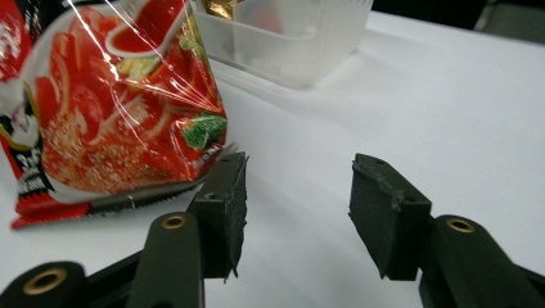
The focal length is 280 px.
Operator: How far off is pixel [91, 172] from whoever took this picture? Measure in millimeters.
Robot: It's about 152 millimeters away.
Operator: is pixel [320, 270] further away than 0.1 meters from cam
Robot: yes
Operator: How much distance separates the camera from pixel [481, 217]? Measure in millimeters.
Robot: Approximately 165 millimeters.
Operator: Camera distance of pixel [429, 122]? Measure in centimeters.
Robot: I'd estimate 23.0 centimeters.
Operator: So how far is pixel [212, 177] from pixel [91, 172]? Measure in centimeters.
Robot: My estimate is 10.7 centimeters.
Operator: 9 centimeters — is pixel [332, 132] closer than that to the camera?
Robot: no
